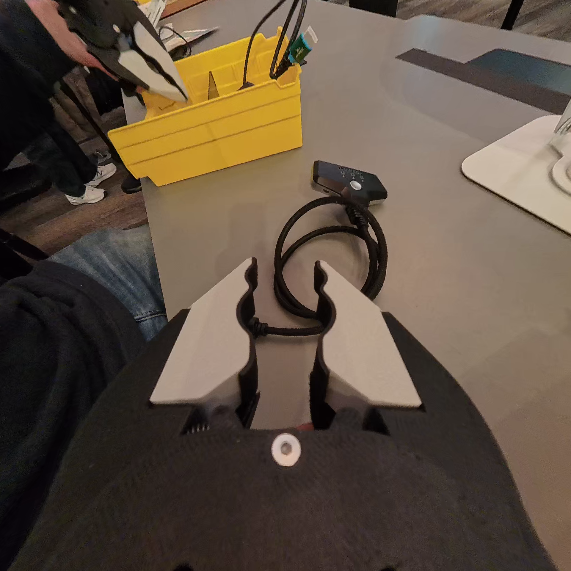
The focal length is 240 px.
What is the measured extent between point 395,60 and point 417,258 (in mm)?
499

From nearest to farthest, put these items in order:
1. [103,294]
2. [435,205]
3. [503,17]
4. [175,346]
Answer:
[175,346] < [435,205] < [103,294] < [503,17]

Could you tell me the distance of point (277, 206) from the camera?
0.34 meters

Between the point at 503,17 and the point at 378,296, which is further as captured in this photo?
the point at 503,17

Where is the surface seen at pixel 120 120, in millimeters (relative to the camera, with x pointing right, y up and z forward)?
(-1615, 1620, 2350)

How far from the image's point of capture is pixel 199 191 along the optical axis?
15.67 inches

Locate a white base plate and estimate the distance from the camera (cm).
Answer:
(519, 173), 28.3 cm

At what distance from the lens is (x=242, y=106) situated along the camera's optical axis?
33.4 centimetres

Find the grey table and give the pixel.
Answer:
(432, 278)

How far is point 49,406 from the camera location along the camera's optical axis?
199mm

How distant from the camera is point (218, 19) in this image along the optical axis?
0.98 metres

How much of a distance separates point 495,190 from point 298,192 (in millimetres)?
237

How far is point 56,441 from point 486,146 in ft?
1.85

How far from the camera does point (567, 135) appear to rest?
290 mm

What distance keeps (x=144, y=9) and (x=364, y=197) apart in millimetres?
1818

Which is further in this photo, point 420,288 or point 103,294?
point 103,294

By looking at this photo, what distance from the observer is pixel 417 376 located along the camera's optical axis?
0.227 ft

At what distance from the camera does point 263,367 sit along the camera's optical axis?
232mm

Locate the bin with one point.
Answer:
(216, 139)

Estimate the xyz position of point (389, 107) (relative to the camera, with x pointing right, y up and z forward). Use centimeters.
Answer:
(17.9, 30.5, 41.1)

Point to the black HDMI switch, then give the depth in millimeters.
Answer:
(349, 183), 275 millimeters
